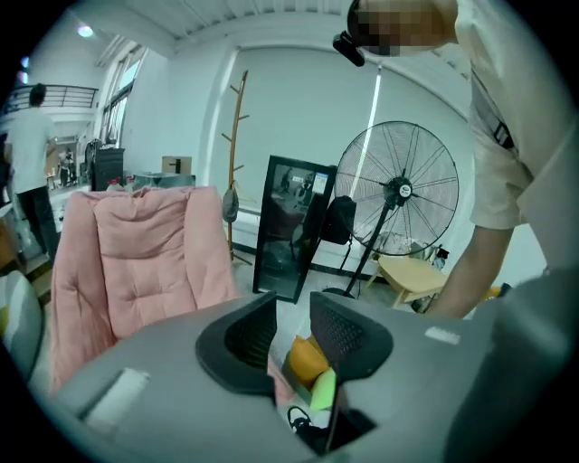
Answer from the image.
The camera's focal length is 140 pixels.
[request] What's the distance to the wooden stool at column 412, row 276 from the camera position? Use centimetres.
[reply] About 91.8 cm
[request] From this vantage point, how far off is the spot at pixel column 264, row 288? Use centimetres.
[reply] About 103.9 cm
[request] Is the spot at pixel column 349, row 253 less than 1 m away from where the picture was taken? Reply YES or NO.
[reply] NO
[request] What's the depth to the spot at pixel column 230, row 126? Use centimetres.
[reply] About 127.7 cm
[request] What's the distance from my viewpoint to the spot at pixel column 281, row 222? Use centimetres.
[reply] About 83.6 cm
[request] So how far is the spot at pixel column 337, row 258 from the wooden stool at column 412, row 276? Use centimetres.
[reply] About 76.6 cm
